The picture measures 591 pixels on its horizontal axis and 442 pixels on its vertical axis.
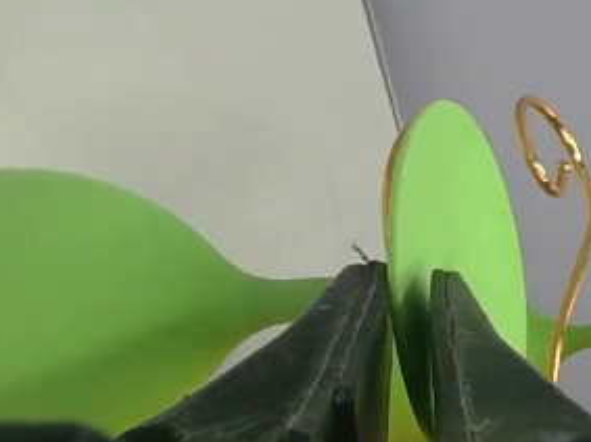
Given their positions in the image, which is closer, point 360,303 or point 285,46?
point 360,303

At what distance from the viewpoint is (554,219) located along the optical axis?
33.47 inches

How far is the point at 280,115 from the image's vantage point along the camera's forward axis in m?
0.70

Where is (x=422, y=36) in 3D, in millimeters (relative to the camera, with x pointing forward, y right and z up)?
(904, 143, 208)

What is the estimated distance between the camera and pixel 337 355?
0.330 ft

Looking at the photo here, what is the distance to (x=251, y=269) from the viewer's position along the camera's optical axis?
0.63 metres

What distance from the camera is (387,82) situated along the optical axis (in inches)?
34.94

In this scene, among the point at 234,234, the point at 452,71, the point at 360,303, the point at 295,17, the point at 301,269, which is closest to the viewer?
the point at 360,303

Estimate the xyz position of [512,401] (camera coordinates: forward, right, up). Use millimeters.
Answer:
(83, 22, -19)

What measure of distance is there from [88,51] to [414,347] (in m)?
0.46

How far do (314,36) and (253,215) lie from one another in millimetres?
211

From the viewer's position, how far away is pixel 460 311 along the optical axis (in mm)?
115

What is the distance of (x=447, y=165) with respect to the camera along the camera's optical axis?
0.16 m

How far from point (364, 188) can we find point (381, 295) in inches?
25.51

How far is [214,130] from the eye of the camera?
2.065 ft

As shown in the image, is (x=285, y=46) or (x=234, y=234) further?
(x=285, y=46)

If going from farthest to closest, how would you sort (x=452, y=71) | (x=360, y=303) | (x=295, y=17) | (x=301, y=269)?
(x=452, y=71), (x=295, y=17), (x=301, y=269), (x=360, y=303)

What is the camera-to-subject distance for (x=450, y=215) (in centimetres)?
15.9

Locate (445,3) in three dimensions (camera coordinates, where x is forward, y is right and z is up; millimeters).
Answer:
(881, 165, 241)

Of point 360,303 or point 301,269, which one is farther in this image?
point 301,269

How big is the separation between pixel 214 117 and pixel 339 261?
0.17m

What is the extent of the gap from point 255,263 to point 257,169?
7.7cm

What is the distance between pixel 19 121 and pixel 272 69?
25.4 centimetres
